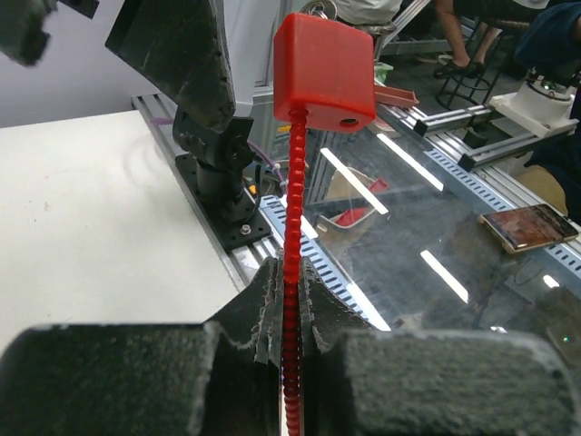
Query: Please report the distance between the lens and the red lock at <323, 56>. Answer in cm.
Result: 11.3 cm.
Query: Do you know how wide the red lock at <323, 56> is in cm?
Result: 3.3 cm.
